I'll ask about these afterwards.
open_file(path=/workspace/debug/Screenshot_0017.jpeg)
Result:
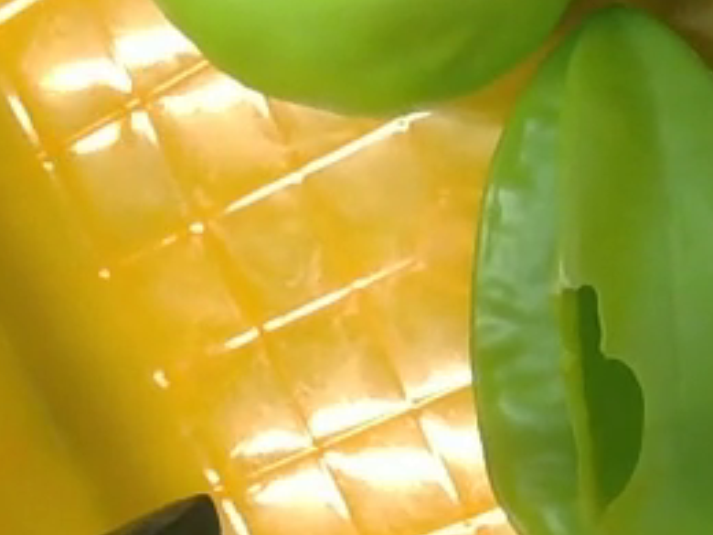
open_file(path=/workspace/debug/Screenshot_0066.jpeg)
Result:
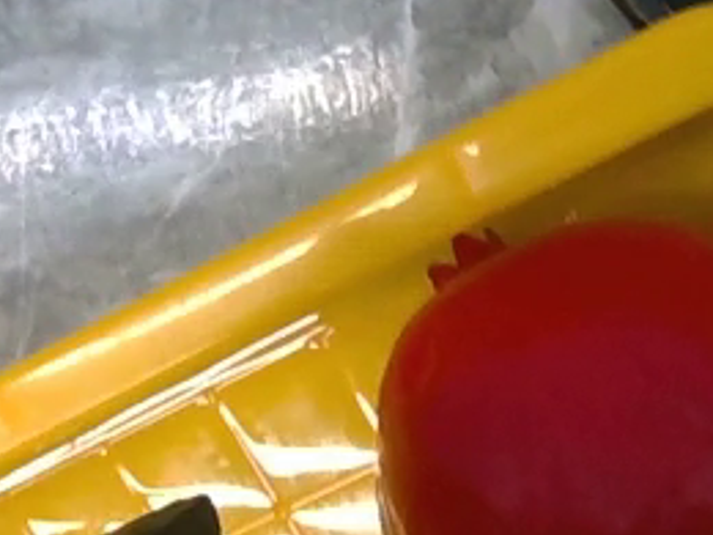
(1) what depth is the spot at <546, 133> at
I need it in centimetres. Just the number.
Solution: 13.7
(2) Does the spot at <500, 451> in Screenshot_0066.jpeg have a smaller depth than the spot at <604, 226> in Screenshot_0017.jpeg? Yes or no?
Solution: yes
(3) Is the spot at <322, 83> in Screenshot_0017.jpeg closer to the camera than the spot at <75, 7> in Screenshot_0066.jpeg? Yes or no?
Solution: yes
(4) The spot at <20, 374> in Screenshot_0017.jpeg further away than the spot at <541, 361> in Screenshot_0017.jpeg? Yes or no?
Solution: yes
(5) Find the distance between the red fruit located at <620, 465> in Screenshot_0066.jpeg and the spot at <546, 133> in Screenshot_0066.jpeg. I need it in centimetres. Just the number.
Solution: 4.3
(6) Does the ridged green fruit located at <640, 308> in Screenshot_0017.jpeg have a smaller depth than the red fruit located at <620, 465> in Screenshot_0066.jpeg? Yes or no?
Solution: no
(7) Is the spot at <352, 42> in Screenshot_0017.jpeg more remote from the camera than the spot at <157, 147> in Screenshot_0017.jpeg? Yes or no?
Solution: no
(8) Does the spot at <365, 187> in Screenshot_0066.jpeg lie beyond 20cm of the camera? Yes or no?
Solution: no
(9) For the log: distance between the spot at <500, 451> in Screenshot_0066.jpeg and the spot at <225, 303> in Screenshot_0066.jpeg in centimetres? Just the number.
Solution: 4.2
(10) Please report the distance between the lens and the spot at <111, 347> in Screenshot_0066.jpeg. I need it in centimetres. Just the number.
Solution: 15.5
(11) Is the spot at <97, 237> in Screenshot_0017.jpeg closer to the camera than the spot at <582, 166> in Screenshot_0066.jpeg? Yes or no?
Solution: no
